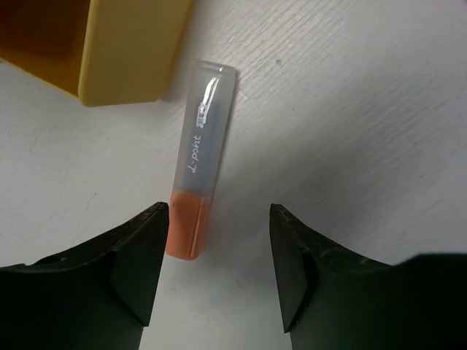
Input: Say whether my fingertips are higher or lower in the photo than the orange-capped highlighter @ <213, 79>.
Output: Lower.
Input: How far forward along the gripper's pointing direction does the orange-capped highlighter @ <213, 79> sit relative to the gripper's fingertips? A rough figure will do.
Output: About 5 cm.
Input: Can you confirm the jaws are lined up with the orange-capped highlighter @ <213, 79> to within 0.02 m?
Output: No
